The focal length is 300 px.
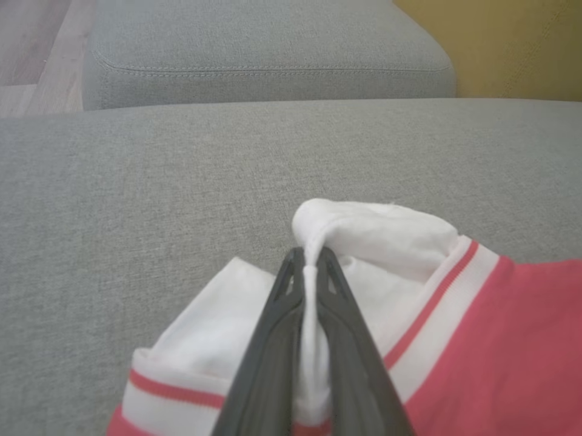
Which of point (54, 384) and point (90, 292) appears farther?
point (90, 292)

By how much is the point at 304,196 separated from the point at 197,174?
0.066m

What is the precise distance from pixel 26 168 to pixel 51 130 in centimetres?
4.1

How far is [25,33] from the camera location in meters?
1.057

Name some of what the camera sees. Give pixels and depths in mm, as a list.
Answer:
- yellow wall (527, 42): 419 mm

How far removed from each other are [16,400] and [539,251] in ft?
0.844

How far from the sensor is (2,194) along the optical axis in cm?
16.3

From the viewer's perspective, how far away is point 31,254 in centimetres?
13.9

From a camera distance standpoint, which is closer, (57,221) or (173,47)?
(57,221)

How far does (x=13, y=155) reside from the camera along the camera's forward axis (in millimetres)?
185

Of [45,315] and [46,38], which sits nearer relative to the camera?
[45,315]

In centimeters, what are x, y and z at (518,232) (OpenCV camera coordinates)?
(14.1, 0.9, 17.2)

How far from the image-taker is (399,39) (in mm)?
450

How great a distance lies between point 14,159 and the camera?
18.2 centimetres

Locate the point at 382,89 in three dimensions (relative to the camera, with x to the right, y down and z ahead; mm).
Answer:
(133, -187, 428)

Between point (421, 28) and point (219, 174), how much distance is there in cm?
53.8

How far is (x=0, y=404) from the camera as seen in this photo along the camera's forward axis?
0.329 feet

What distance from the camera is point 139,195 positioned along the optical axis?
0.549 feet
